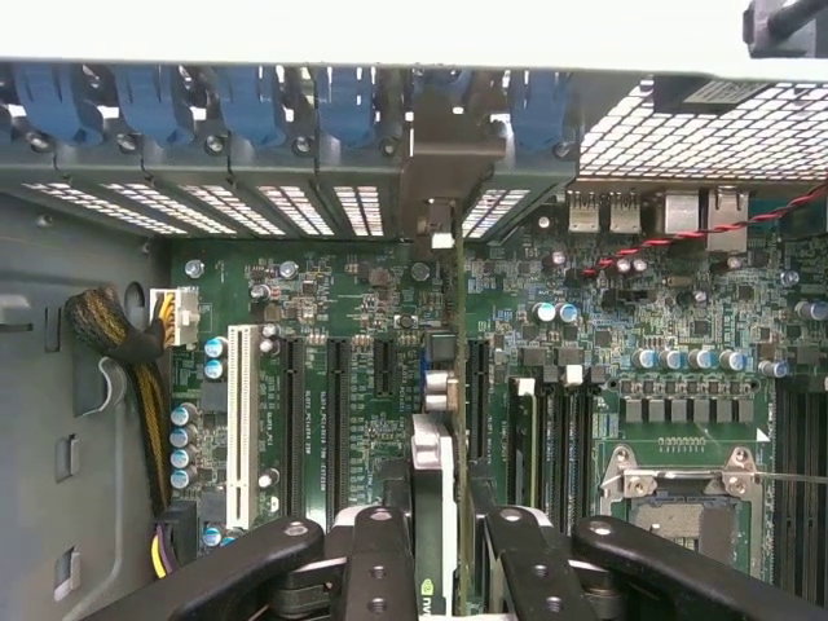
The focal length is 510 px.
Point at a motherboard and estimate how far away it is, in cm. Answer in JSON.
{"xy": [625, 387], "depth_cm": 22.8}
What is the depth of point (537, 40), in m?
0.078
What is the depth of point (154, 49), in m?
0.076
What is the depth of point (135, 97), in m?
0.103
